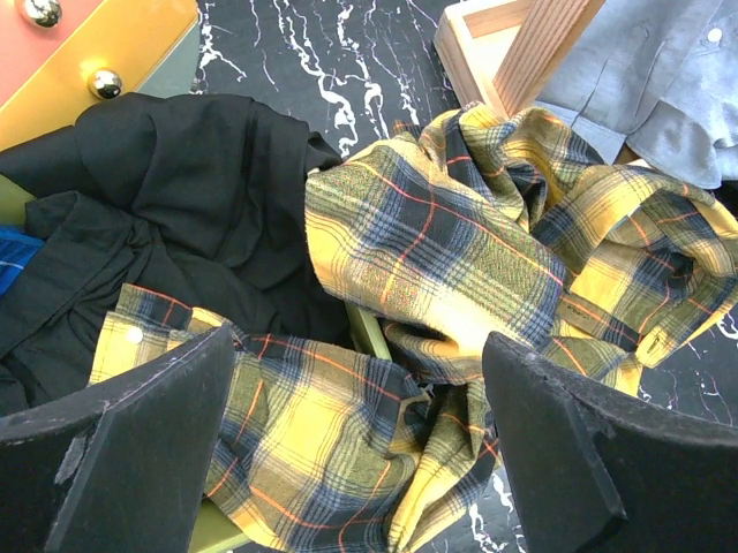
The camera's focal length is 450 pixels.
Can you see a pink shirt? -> Nope
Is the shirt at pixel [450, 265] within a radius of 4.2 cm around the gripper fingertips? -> Nope
